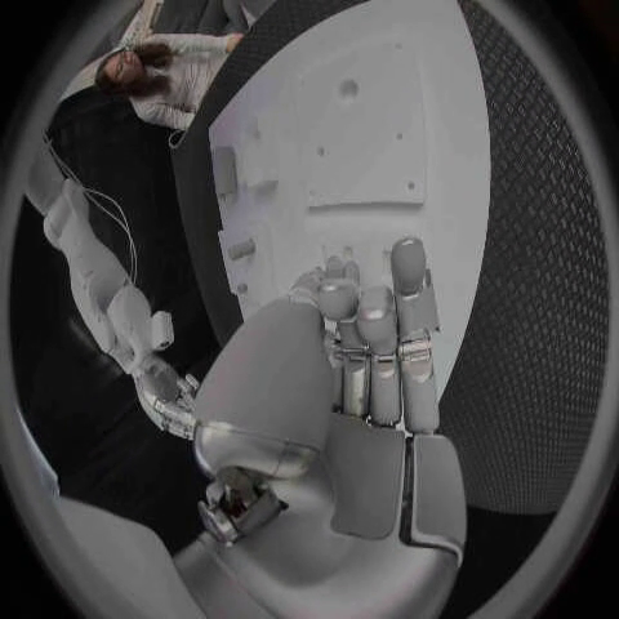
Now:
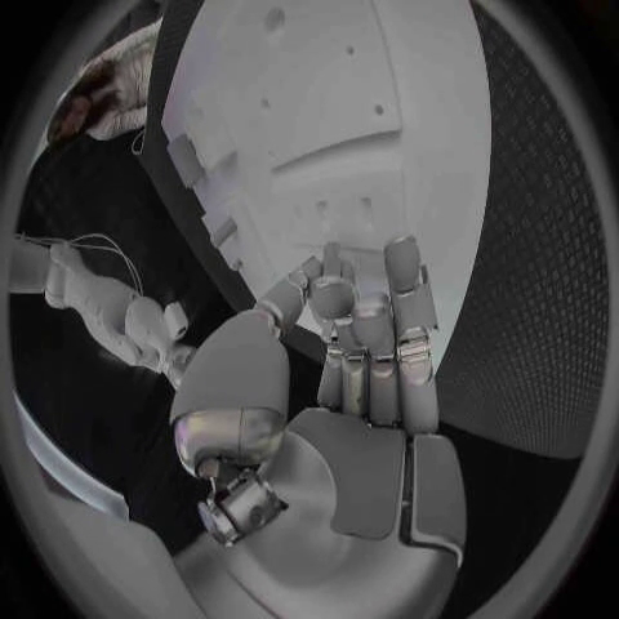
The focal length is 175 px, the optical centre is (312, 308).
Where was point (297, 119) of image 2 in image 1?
[344, 172]
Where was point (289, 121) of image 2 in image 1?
[336, 172]
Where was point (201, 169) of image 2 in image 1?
[236, 185]
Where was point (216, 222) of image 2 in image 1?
[233, 239]
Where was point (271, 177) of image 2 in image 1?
[304, 214]
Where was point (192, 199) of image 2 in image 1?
[215, 210]
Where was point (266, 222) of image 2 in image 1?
[285, 254]
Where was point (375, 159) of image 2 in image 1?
[399, 223]
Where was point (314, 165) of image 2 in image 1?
[346, 215]
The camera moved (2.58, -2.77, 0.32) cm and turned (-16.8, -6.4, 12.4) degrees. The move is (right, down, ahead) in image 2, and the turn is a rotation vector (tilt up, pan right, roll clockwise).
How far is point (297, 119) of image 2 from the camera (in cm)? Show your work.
In image 1: (344, 172)
Lens distortion: too large to triangulate
Depth ≈ 9.4 cm
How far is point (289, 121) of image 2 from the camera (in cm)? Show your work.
In image 1: (336, 172)
Lens distortion: too large to triangulate
Depth ≈ 9.7 cm
